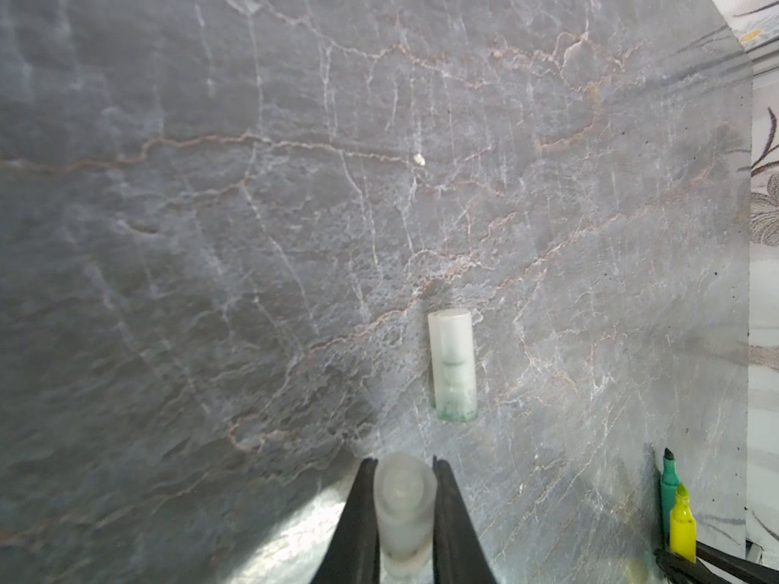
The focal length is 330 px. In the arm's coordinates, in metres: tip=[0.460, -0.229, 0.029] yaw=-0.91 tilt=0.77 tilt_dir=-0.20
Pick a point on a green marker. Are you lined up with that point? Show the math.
Green marker: pixel (671, 479)
Where the gripper would land, going straight down: (373, 453)
Offset right in the image ≈ 0.263 m
Offset up in the image ≈ -0.089 m
Image right, in the arm's axes = (cos(yaw), sin(yaw)) = (cos(-0.91), sin(-0.91)) = (0.614, -0.790)
Image up, in the arm's axes = (-sin(yaw), cos(yaw)) = (0.790, 0.614)
Move = offset right × image right + offset up × image up = 0.263 × (0.614, -0.790) + (-0.089) × (0.790, 0.614) = (0.091, -0.262) m
Target = tip + move = (0.460, -0.229) + (0.091, -0.262) = (0.551, -0.491) m
Length of the move = √(0.091² + (-0.262)²) = 0.277 m
Lined up (within 0.02 m)? 0.277 ≥ 0.02, so no
